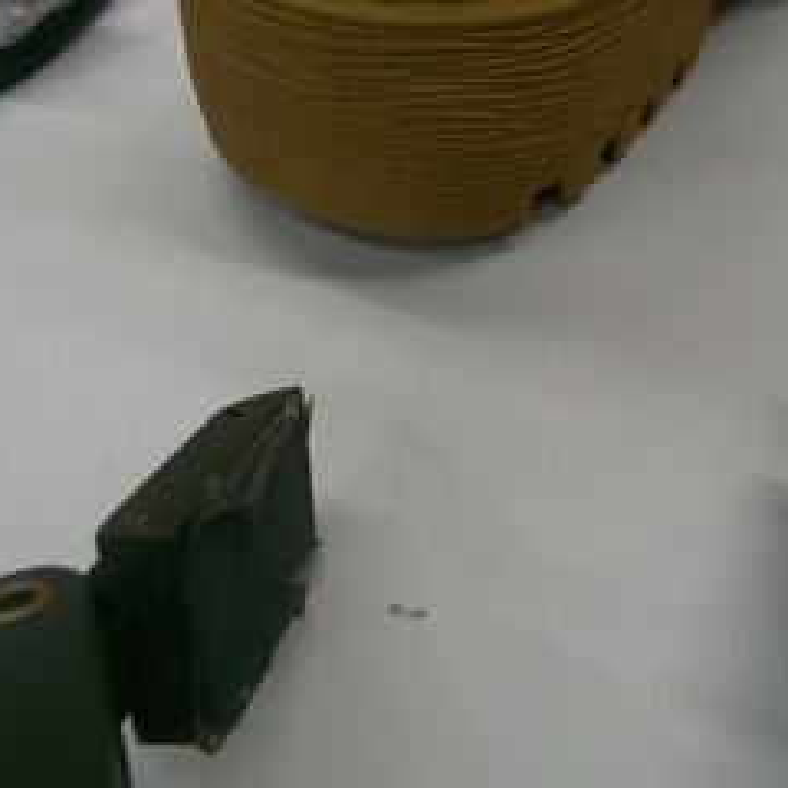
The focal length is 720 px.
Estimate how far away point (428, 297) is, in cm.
13.3
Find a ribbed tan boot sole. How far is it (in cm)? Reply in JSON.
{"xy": [408, 113], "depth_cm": 11.5}
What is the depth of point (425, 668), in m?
0.10
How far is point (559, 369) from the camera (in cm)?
12.4
